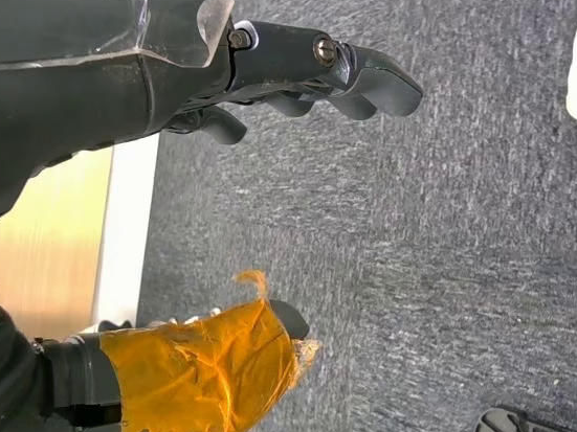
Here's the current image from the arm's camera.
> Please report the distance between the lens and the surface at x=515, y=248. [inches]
Around 22.3 in.
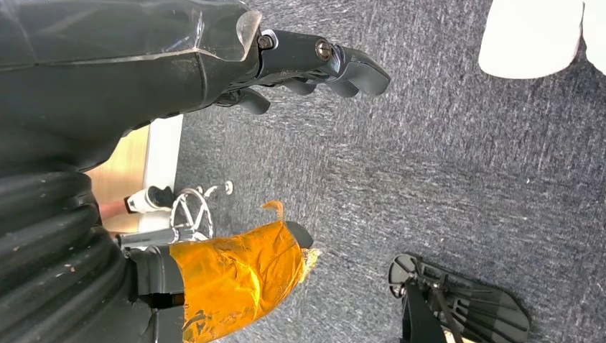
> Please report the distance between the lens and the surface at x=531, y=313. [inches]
Around 18.8 in.
